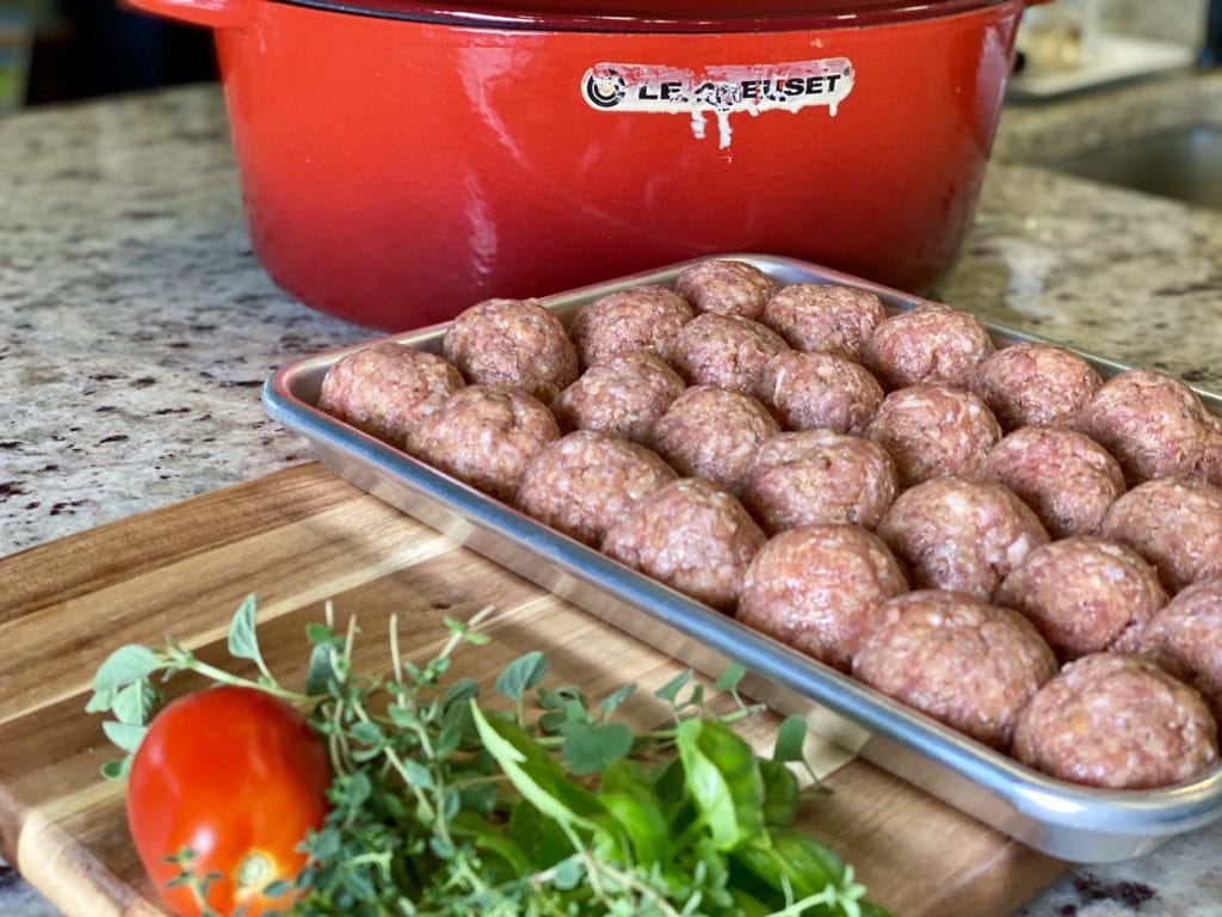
The real-world distance between the ground beef meatball at (956, 662) and the le creuset logo at (718, 90) is approximately 11.3in.
Physically, out of the ground beef meatball at (956, 662) and the le creuset logo at (718, 90), the larger is the le creuset logo.
